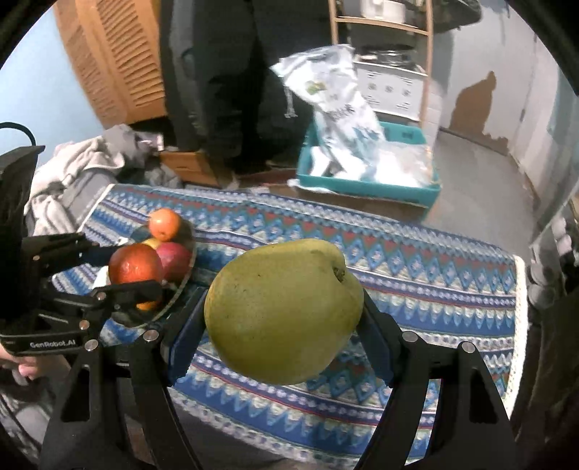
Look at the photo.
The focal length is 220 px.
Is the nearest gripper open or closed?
Closed around an object
What depth would a depth sensor at the camera report for the red apple near (175, 261)? Use cm.
about 34 cm
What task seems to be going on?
Moving fruit with a gripper
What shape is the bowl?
Round
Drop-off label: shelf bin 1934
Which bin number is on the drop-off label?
The drop-off label says bin 1934.
